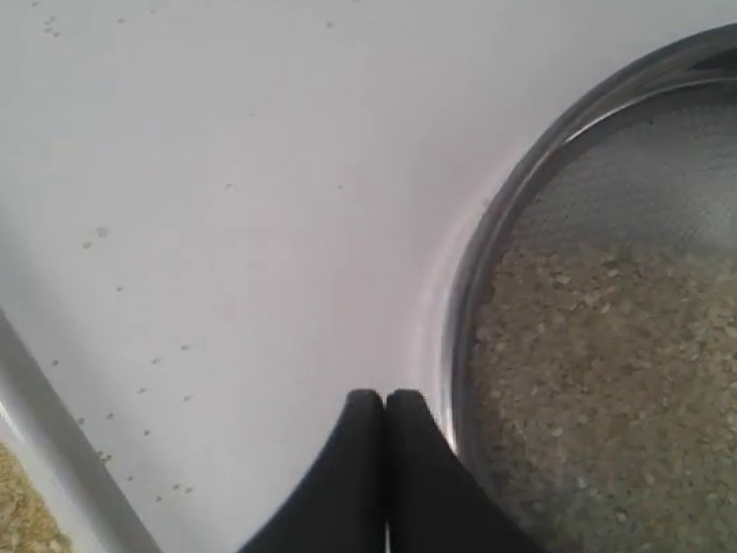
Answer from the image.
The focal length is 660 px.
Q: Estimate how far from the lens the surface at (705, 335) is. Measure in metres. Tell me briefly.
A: The depth of the surface at (705, 335) is 0.219 m.
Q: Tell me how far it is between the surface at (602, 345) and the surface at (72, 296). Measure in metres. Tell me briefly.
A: Taking depth into account, the surface at (602, 345) and the surface at (72, 296) are 0.175 m apart.
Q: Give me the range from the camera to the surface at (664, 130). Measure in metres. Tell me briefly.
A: The range from the camera to the surface at (664, 130) is 0.220 m.
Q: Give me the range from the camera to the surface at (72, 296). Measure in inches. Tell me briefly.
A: The surface at (72, 296) lies at roughly 8.8 in from the camera.
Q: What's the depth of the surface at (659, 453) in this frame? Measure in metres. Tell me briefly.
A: The z-distance from the camera to the surface at (659, 453) is 0.217 m.
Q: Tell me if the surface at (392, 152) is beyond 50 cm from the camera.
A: no
